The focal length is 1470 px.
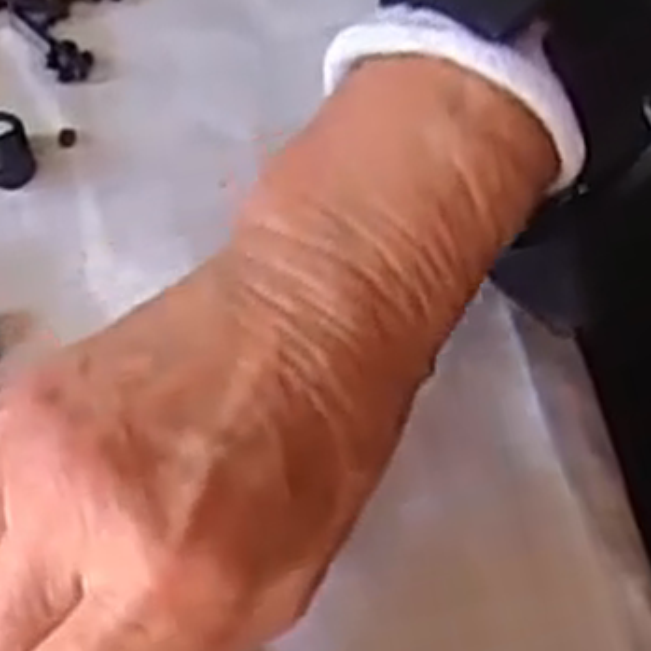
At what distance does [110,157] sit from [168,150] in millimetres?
15

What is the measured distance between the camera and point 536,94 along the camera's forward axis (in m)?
0.301

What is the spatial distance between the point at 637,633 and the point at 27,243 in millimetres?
175

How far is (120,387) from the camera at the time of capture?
0.924 feet

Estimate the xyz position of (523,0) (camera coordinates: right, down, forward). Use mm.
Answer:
(40, -65, 298)

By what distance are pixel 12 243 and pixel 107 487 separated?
0.126 metres

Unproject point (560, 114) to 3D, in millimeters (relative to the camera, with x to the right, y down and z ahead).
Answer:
(48, -43, 305)

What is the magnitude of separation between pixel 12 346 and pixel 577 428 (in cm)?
13.9

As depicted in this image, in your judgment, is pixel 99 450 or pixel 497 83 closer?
pixel 99 450

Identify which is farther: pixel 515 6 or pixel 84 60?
pixel 84 60

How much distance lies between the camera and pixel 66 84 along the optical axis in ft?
1.291

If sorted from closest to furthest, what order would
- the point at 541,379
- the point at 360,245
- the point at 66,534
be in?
the point at 66,534, the point at 360,245, the point at 541,379

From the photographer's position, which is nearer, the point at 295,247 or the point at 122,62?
the point at 295,247

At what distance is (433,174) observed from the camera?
0.297 meters

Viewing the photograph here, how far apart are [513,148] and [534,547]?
95mm

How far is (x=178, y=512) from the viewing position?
26.1 cm

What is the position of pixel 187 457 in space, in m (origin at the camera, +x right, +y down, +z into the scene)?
(-0.025, 0.024, 0.268)

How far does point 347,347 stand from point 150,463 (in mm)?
45

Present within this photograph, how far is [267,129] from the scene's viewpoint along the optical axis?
388 mm

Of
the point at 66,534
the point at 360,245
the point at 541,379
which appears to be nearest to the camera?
the point at 66,534

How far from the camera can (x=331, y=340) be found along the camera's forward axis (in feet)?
0.936

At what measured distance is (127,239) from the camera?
14.61 inches

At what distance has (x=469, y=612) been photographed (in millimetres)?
330
